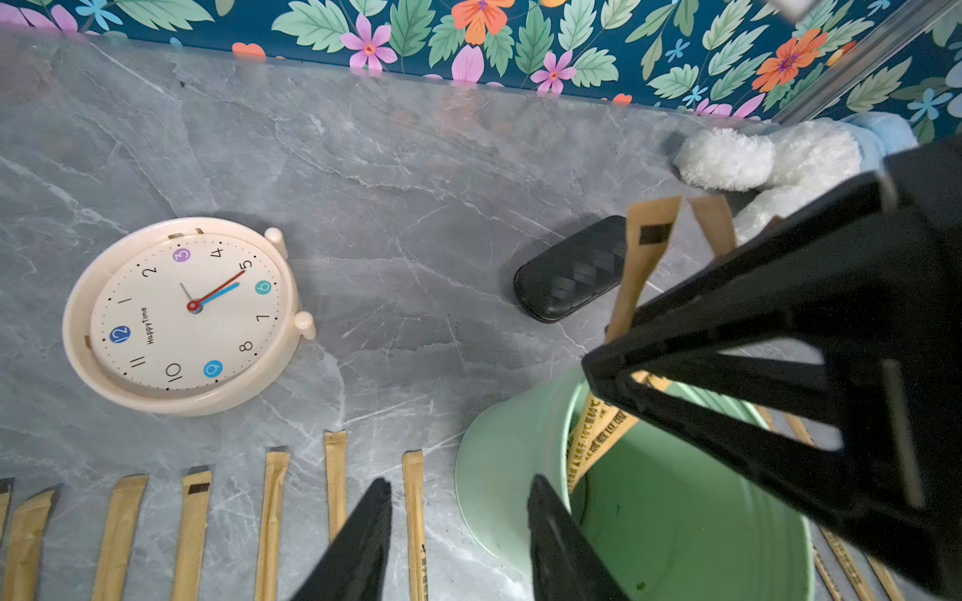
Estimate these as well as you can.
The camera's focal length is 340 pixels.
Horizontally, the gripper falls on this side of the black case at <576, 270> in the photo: left
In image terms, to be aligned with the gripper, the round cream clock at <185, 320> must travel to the right.
